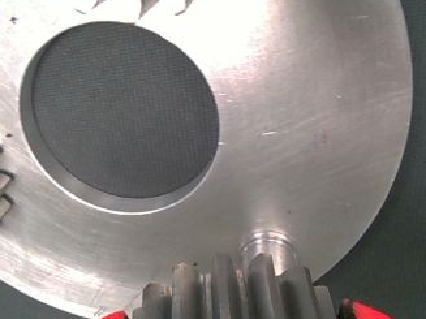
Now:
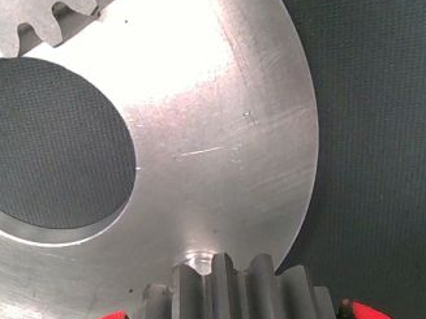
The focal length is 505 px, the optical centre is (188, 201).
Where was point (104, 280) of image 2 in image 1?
[171, 252]
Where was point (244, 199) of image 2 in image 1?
[323, 182]
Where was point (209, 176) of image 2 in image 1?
[291, 156]
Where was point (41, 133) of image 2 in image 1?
[124, 100]
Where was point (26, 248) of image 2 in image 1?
[96, 213]
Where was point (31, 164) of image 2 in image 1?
[111, 131]
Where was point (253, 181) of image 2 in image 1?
[335, 165]
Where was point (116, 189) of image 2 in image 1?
[192, 162]
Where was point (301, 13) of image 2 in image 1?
out of view
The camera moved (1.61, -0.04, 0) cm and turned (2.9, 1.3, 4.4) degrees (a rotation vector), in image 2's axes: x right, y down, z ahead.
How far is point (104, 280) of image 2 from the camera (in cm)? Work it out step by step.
Match in image 1: (171, 252)
Lens distortion: small
Corrected for the turn = (171, 252) rotated by (-2.9, -1.3, -4.4) degrees = (164, 280)
Parallax in x = 164 - 104 = 60 px
Pixels from centre = 164 - 188 = -24 px
Depth = (focal length · move right - pixels from centre · move ahead) / parallax = (505 · 1.61 - (-24) · 0) / 60 = (813.05 - 0) / 60 = 813.05 / 60 = 13.6 cm
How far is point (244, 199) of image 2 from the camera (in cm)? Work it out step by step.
Match in image 1: (323, 182)
Lens distortion: small
Corrected for the turn = (323, 182) rotated by (-2.9, -1.3, -4.4) degrees = (310, 198)
Parallax in x = 310 - 244 = 66 px
Pixels from centre = 310 - 188 = 122 px
Depth = (focal length · move right - pixels from centre · move ahead) / parallax = (505 · 1.61 - 122 · 0) / 66 = (813.05 - 0) / 66 = 813.05 / 66 = 12.3 cm
